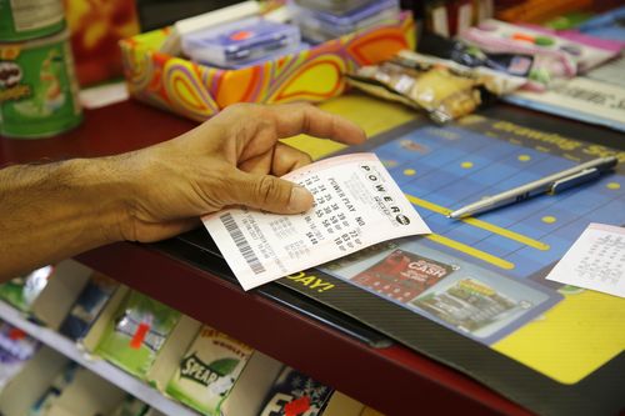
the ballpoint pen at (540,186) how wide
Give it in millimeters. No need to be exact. 9 millimetres
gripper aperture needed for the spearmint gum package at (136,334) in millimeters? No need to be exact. I'd put it at 57 millimetres.
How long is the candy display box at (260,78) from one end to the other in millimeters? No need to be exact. My estimate is 229 millimetres.
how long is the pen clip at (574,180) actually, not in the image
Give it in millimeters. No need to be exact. It's about 37 millimetres long.
